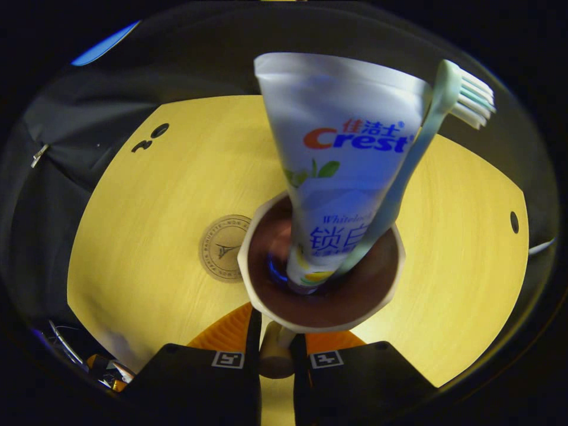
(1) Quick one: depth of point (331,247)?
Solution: 68mm.
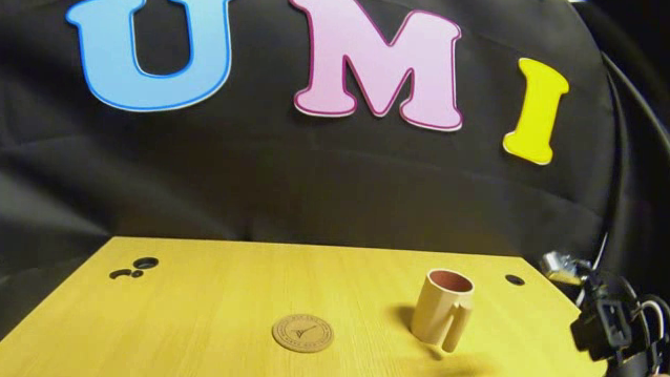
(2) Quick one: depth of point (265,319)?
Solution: 448mm.
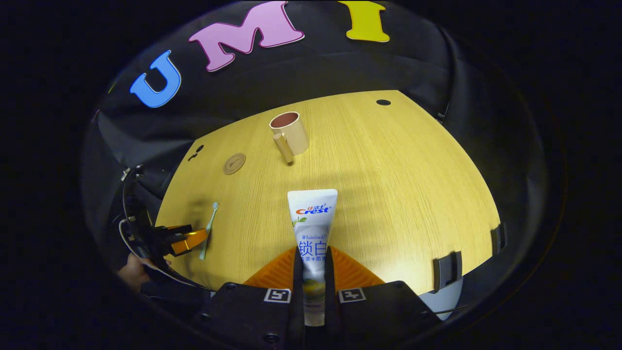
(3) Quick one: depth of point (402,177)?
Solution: 245mm.
